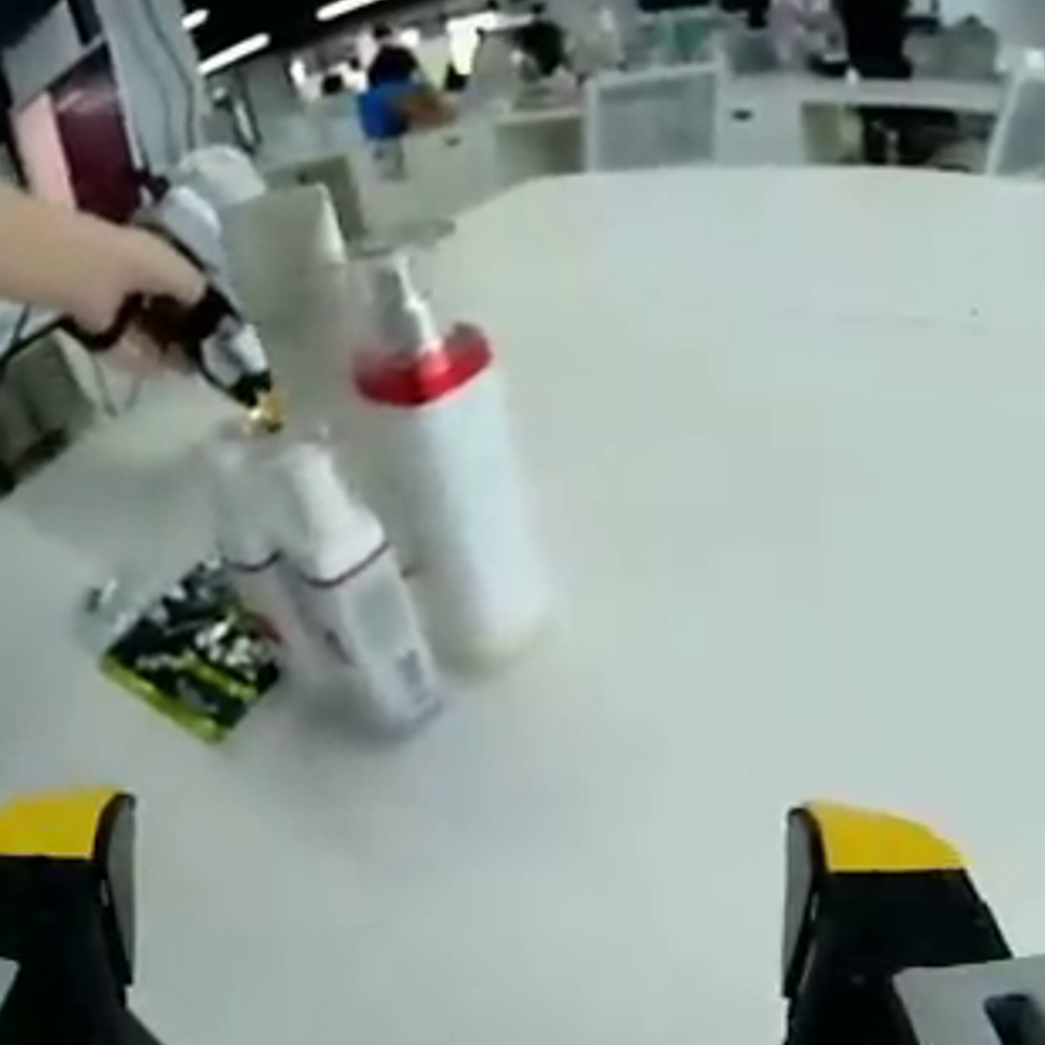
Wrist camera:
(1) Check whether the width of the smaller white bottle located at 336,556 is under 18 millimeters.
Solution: No
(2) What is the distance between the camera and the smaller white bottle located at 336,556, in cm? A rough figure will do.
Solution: Around 21 centimeters
